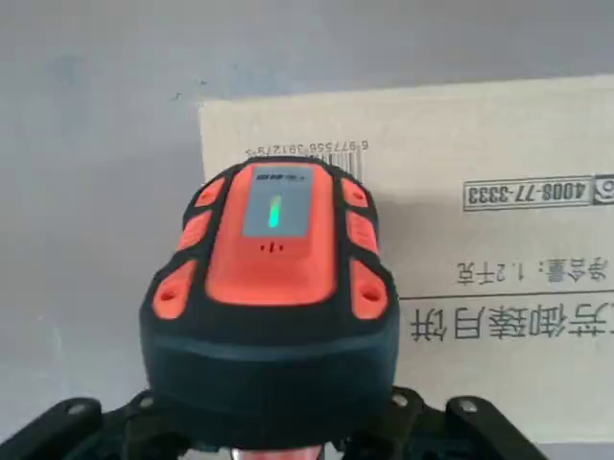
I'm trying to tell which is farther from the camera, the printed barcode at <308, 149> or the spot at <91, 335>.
the spot at <91, 335>

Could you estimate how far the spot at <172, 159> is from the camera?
roughly 41.9 cm

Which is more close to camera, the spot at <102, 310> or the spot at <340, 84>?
the spot at <340, 84>

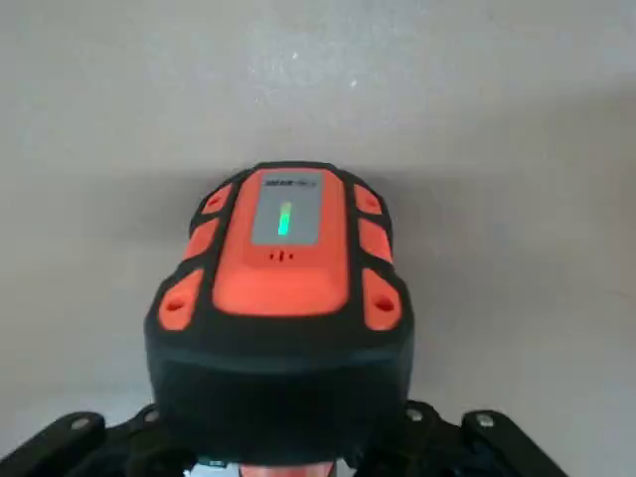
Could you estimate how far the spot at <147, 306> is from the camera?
roughly 18.2 cm

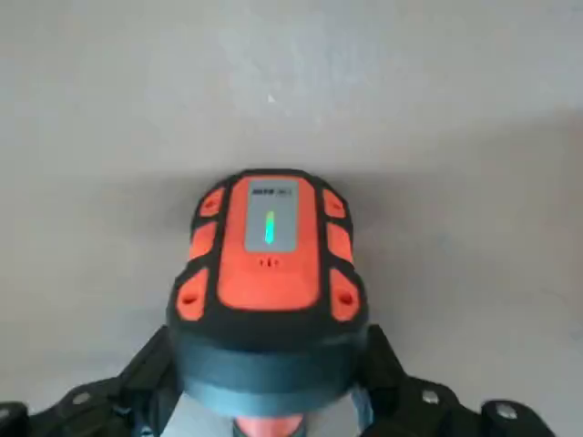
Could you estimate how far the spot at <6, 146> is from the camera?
roughly 17.5 cm

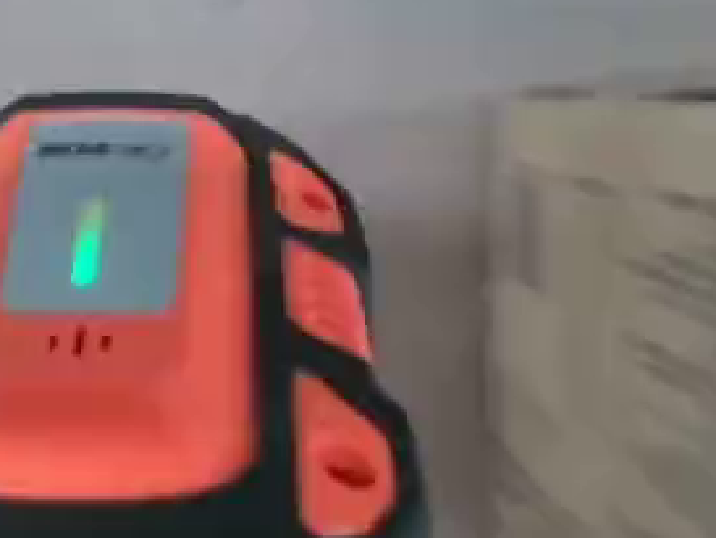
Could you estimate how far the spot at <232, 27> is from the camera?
roughly 39.5 cm

